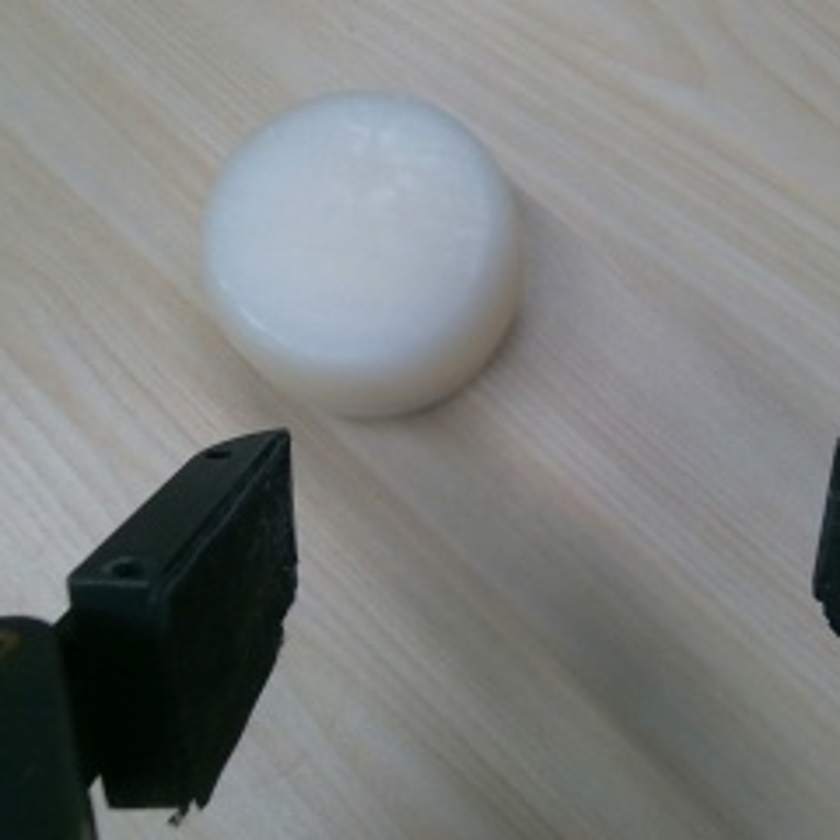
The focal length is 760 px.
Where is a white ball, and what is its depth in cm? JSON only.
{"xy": [362, 218], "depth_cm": 14.9}
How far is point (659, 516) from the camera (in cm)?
16.7
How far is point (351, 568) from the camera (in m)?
0.166
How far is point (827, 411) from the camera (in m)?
0.171
